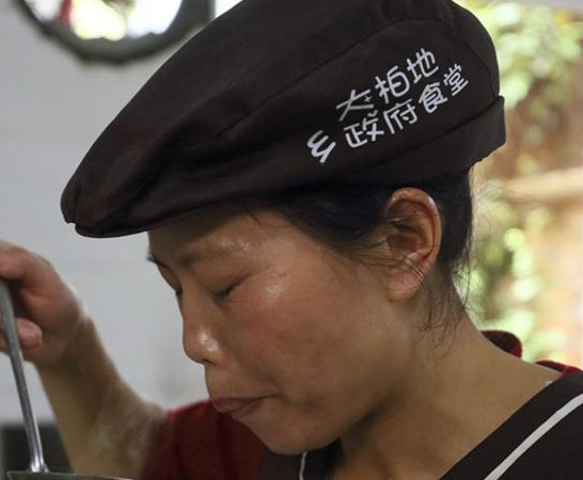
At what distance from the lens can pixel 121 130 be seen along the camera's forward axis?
60cm

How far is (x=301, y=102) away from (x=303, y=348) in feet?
0.56

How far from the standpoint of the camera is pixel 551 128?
86.7 inches

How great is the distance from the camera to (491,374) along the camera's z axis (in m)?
0.70

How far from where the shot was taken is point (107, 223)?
599 millimetres

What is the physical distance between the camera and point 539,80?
2205 mm

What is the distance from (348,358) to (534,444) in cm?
14

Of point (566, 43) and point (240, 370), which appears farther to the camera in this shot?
point (566, 43)

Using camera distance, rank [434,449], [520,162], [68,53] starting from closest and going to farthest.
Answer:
[434,449]
[68,53]
[520,162]

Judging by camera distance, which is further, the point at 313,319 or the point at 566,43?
the point at 566,43

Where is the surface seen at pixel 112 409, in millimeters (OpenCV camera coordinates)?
(-190, 180, 983)

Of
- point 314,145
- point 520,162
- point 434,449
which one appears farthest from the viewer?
point 520,162

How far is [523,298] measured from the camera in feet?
7.03

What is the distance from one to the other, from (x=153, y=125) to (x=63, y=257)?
1128 mm

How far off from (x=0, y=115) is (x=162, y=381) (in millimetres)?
580

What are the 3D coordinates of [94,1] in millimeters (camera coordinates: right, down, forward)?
(-366, -443, 1749)

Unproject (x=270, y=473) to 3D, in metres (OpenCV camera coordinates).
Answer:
(-0.02, 0.22, 0.85)

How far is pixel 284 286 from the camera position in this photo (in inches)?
24.1

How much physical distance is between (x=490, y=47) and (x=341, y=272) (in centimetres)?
19

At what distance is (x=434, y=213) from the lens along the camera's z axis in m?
0.64

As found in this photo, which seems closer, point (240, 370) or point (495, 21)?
point (240, 370)

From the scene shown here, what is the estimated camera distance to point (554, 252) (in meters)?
2.20

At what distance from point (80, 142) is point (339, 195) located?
3.83 feet
